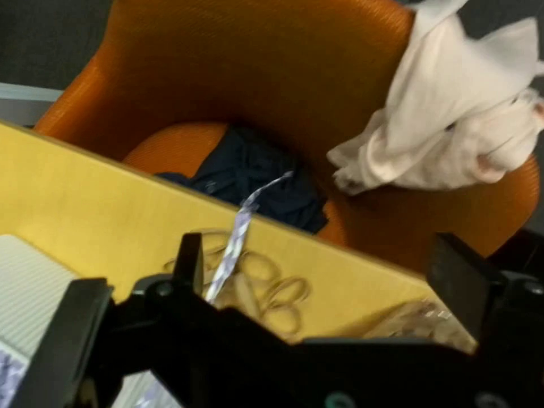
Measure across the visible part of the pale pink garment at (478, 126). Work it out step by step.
Real size ≈ 13.5 cm
Edge pixels: (393, 79), (529, 155)
Size in the image = √((529 − 393)² + (155 − 79)²) = 156 px
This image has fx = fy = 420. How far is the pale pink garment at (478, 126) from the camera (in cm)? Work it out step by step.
Depth = focal length × real size / size in the image = 420 × 13.5 / 156 = 36.3 cm
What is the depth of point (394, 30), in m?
0.367
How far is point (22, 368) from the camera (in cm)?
45.7
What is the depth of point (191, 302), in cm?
10.5
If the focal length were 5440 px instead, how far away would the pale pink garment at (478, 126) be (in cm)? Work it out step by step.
Depth = focal length × real size / size in the image = 5440 × 13.5 / 156 = 470.8 cm
